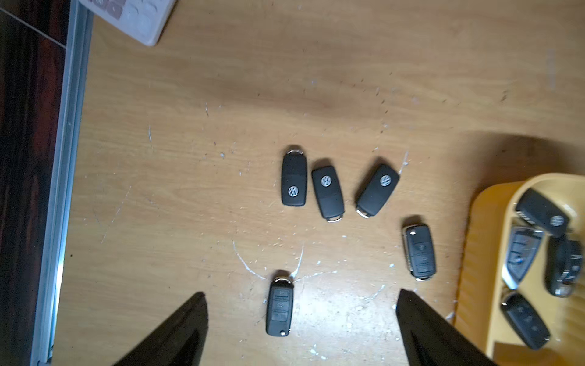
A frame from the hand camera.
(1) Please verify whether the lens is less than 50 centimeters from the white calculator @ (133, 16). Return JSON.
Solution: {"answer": true}
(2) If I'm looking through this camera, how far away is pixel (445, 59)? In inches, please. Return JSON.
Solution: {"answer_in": 11.2}
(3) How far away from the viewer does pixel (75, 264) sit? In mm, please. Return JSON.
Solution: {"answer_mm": 282}
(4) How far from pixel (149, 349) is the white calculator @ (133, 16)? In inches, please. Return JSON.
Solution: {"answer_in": 14.4}
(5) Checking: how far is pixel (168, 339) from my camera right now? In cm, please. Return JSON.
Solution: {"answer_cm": 6.8}
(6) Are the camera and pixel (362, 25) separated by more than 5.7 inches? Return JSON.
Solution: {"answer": true}
